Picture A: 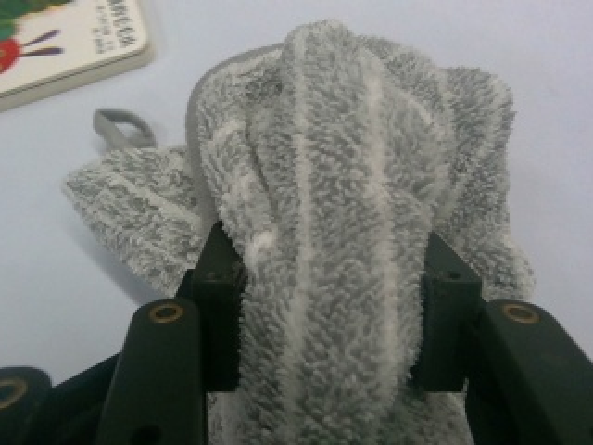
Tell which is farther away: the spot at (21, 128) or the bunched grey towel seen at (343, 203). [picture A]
the spot at (21, 128)

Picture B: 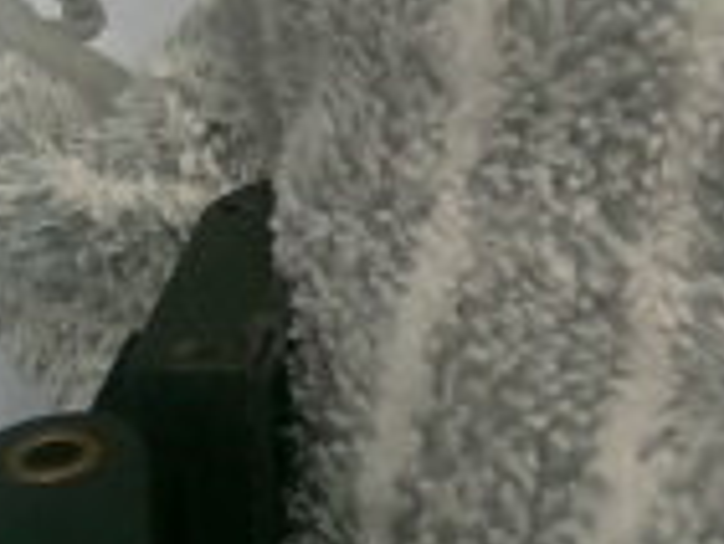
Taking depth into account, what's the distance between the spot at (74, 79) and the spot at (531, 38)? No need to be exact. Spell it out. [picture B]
nine centimetres

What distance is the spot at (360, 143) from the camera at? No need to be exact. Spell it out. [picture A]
eight centimetres

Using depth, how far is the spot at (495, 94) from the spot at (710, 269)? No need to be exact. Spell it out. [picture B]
two centimetres

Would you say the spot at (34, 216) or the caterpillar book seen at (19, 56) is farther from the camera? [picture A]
the caterpillar book seen at (19, 56)

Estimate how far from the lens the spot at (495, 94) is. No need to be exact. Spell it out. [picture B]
seven centimetres

